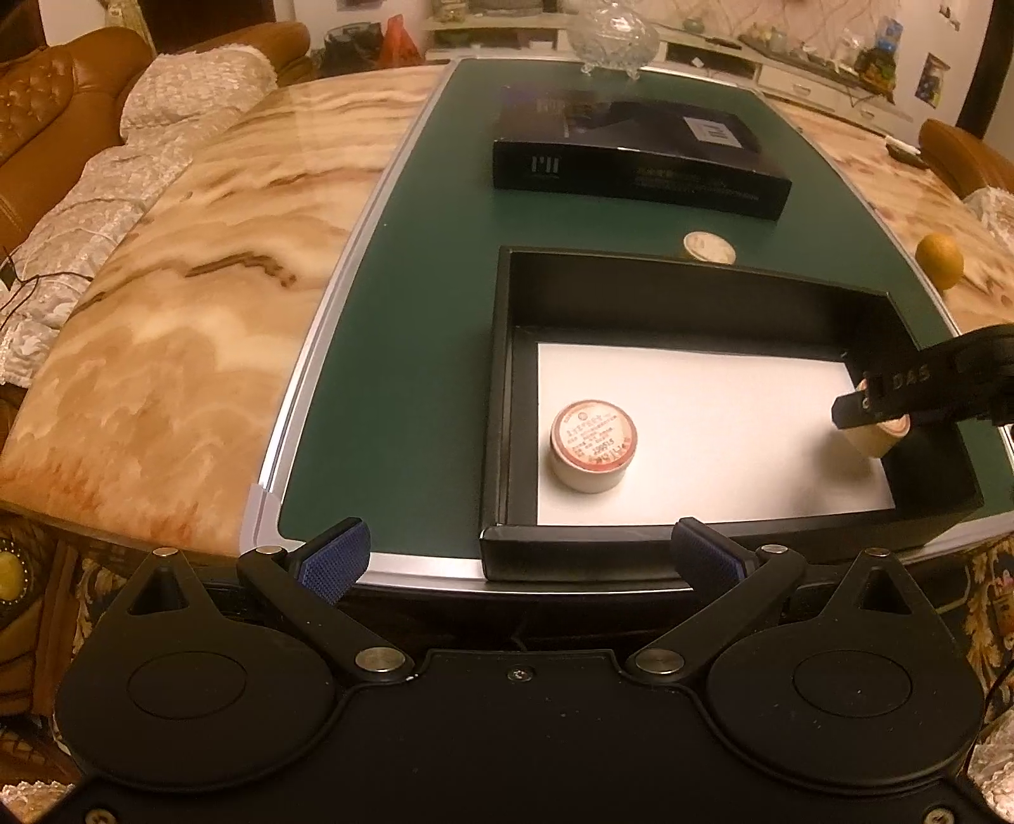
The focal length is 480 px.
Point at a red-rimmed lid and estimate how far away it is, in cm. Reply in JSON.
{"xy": [593, 436], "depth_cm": 21.6}
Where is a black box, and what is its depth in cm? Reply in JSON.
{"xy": [558, 141], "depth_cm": 34.6}
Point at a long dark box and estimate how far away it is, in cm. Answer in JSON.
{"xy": [551, 296], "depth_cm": 26.6}
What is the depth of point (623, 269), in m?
0.250
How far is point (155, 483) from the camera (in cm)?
23.2
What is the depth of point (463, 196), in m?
0.376
